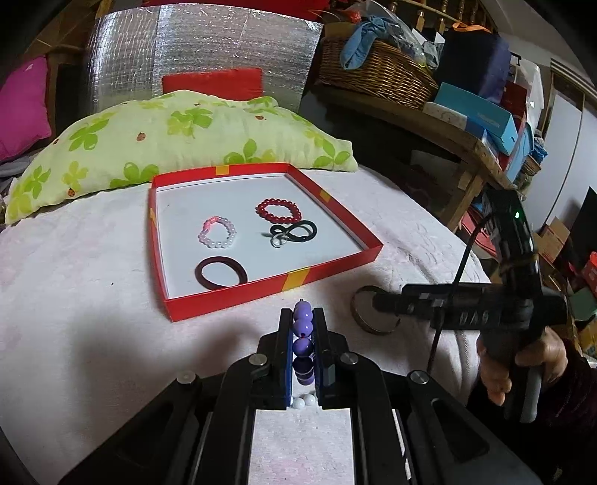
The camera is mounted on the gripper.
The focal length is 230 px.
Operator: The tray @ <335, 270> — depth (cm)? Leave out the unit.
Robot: 26.4
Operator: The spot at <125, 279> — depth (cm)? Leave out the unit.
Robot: 19.5
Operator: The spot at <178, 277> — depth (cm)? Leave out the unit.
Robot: 21.2
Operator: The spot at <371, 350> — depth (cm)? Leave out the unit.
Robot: 20.3
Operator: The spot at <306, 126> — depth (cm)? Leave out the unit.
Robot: 52.3
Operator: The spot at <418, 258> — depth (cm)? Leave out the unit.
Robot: 34.1
